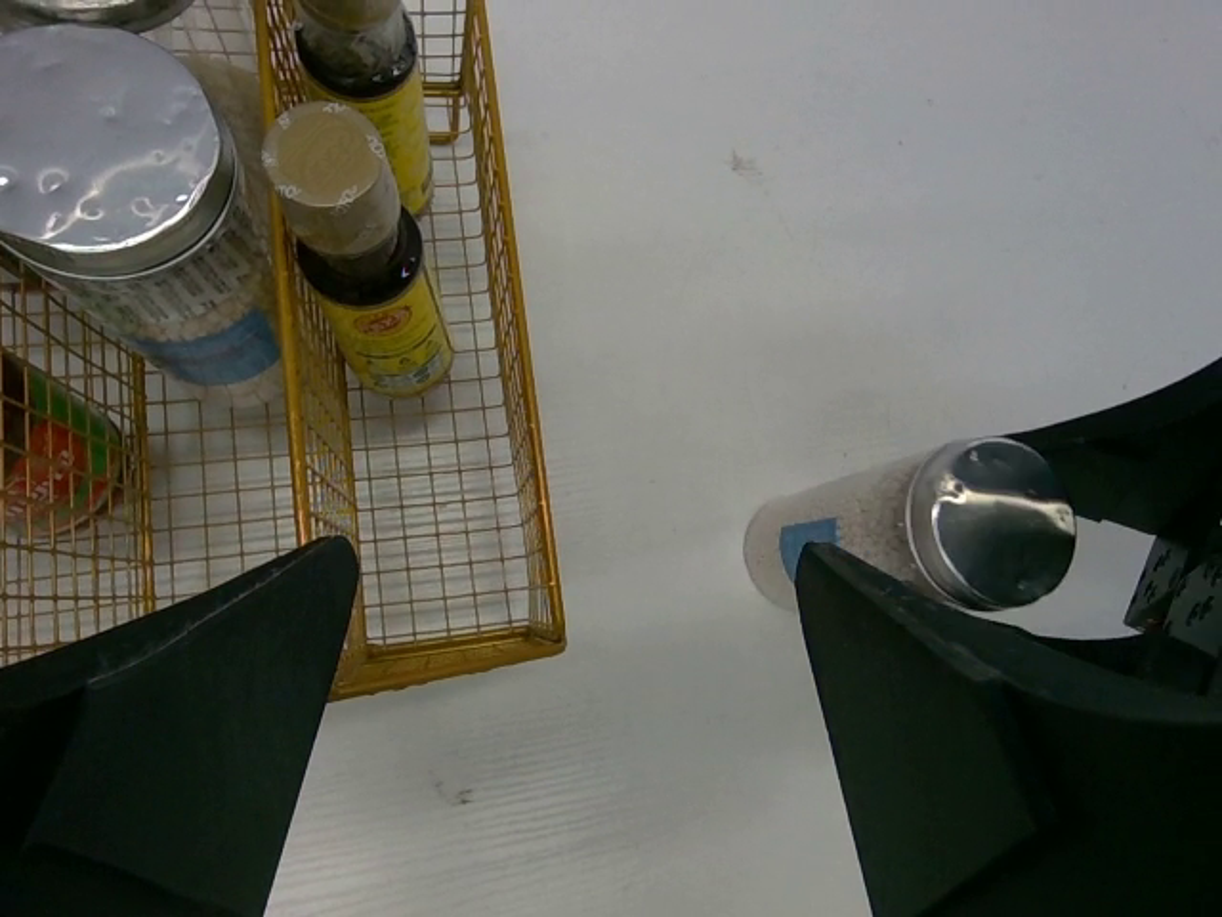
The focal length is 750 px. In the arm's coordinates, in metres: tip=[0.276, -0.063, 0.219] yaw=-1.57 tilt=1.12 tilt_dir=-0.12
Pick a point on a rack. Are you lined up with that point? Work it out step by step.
Rack: pixel (434, 478)
Going straight down, the gripper lands at: (483, 600)
Offset right in the picture ≈ -0.025 m
Offset up in the picture ≈ 0.056 m
Picture right, in the arm's axes = (cos(yaw), sin(yaw)) = (cos(-1.57), sin(-1.57)) = (0.001, -1.000)
Picture up, in the arm's axes = (-sin(yaw), cos(yaw)) = (1.000, 0.001)
Move = offset right × picture right + offset up × picture up = -0.025 × (0.001, -1.000) + 0.056 × (1.000, 0.001) = (0.056, 0.025) m
Target = tip + move = (0.276, -0.063) + (0.056, 0.025) = (0.332, -0.038) m
Distance to move = √(0.056² + 0.025²) = 0.061 m
Lined up (within 0.02 m)? 0.061 ≥ 0.02, so no
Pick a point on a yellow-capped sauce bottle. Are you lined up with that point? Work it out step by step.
Yellow-capped sauce bottle: pixel (325, 157)
Going straight down, the gripper lands at: (483, 600)
Offset right in the picture ≈ -0.057 m
Offset up in the picture ≈ 0.093 m
Picture right, in the arm's axes = (cos(yaw), sin(yaw)) = (cos(-1.57), sin(-1.57)) = (0.001, -1.000)
Picture up, in the arm's axes = (-sin(yaw), cos(yaw)) = (1.000, 0.001)
Move = offset right × picture right + offset up × picture up = -0.057 × (0.001, -1.000) + 0.093 × (1.000, 0.001) = (0.093, 0.057) m
Target = tip + move = (0.276, -0.063) + (0.093, 0.057) = (0.369, -0.006) m
Distance to move = √(0.093² + 0.057²) = 0.109 m
Lined up (within 0.02 m)? 0.109 ≥ 0.02, so no
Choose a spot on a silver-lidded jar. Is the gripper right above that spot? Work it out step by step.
Silver-lidded jar: pixel (125, 209)
Going straight down, the gripper lands at: (483, 600)
Offset right in the picture ≈ -0.099 m
Offset up in the picture ≈ 0.076 m
Picture right, in the arm's axes = (cos(yaw), sin(yaw)) = (cos(-1.57), sin(-1.57)) = (0.001, -1.000)
Picture up, in the arm's axes = (-sin(yaw), cos(yaw)) = (1.000, 0.001)
Move = offset right × picture right + offset up × picture up = -0.099 × (0.001, -1.000) + 0.076 × (1.000, 0.001) = (0.076, 0.099) m
Target = tip + move = (0.276, -0.063) + (0.076, 0.099) = (0.352, 0.036) m
Distance to move = √(0.076² + 0.099²) = 0.125 m
Lined up (within 0.02 m)? 0.125 ≥ 0.02, so no
